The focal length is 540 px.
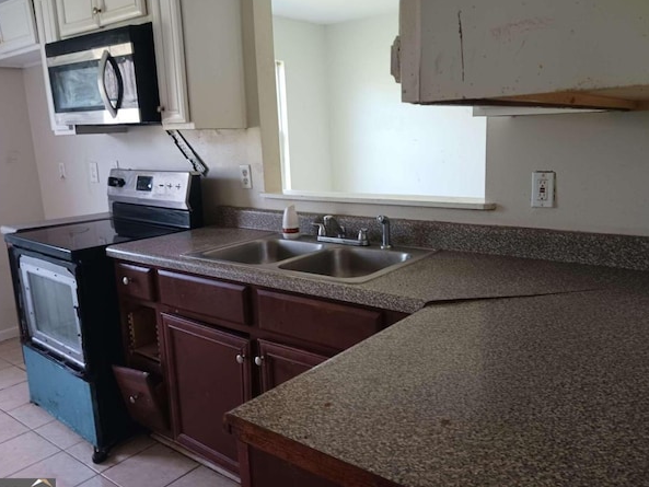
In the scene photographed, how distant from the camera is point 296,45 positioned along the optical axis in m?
5.14

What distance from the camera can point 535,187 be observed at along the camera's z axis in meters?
1.77

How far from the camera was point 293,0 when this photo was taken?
426 cm

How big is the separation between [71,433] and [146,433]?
37 centimetres

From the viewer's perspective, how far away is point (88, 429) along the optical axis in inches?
92.0

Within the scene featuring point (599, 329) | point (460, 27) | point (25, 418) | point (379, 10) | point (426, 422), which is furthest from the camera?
point (379, 10)

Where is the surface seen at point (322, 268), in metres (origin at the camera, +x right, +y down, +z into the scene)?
(-0.01, 0.10, 2.09)

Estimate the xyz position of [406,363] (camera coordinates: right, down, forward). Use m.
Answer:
(0.16, 0.23, 1.02)

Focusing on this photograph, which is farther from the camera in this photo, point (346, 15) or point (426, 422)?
point (346, 15)

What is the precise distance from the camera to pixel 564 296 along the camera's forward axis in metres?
1.39

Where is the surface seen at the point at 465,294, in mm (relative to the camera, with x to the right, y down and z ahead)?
(371, 135, 1417)

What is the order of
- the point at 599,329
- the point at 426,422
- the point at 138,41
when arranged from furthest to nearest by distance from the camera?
the point at 138,41
the point at 599,329
the point at 426,422

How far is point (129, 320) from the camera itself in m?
2.31

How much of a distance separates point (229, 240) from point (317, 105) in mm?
3469

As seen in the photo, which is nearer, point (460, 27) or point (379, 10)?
point (460, 27)

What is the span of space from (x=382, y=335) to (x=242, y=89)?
166cm

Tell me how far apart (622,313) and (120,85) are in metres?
2.08

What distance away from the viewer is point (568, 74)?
571 millimetres

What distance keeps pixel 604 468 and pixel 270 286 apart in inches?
46.4

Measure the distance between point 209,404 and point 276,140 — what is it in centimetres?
123

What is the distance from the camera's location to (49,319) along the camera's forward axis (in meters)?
2.49

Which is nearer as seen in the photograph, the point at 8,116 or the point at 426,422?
the point at 426,422

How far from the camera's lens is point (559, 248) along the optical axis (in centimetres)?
172
